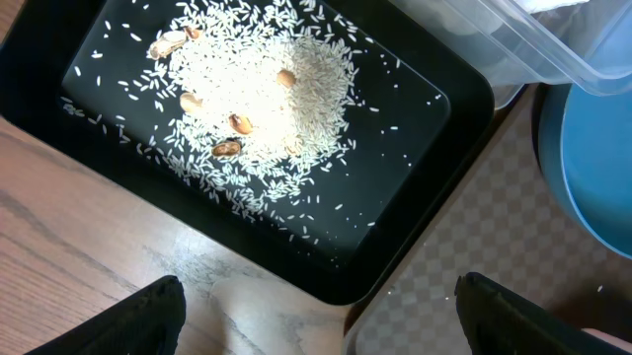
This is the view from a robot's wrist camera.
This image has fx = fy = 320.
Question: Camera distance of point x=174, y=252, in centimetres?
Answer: 25.1

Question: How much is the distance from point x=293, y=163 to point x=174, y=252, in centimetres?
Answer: 11.8

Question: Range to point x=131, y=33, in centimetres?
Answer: 22.0

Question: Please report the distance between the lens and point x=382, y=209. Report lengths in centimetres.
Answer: 25.7

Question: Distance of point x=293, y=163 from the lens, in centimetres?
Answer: 24.5

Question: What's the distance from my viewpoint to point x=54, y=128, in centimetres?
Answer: 21.2

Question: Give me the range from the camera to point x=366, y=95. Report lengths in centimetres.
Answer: 24.1

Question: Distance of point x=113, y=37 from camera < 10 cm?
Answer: no

